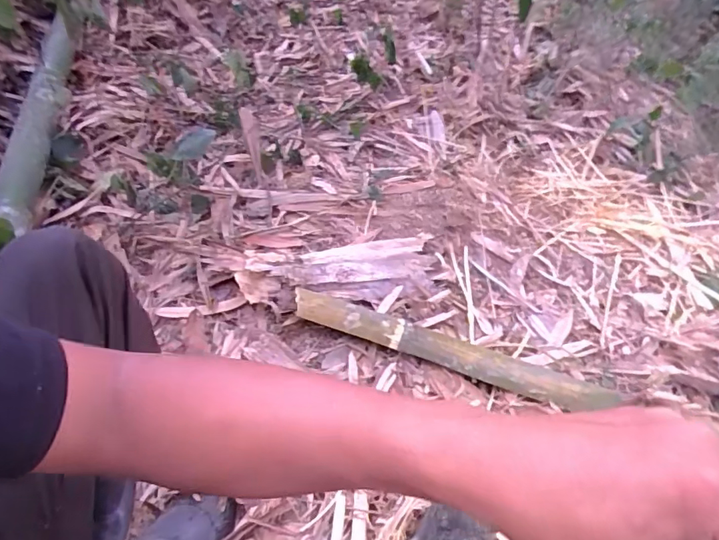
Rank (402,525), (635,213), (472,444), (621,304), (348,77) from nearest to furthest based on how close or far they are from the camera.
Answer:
(472,444), (402,525), (621,304), (635,213), (348,77)

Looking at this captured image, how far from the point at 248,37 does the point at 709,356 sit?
5.572 ft

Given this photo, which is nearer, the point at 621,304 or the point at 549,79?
the point at 621,304

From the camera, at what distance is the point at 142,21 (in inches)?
65.14

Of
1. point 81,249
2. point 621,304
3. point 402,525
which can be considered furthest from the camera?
point 621,304

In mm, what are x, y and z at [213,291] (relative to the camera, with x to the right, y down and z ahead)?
(-303, 45, 1036)

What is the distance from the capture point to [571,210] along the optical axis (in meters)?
1.39

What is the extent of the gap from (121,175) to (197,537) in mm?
885

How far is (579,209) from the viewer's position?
1.40 meters

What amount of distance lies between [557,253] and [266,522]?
965 mm

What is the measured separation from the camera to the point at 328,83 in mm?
1643

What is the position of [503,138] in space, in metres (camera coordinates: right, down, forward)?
(0.433, -0.399, 1.515)

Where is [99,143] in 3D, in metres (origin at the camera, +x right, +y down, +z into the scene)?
(-0.651, -0.317, 1.251)

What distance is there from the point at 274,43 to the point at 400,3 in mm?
530

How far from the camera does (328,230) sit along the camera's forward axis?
4.003 feet

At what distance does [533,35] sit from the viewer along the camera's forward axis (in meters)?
1.91

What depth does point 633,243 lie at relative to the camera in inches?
51.51

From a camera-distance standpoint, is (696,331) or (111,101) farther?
(111,101)

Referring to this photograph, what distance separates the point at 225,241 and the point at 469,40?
1195 mm

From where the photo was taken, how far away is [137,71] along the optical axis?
1459 millimetres

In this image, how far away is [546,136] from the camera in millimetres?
1538

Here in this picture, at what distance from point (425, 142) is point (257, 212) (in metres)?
0.58
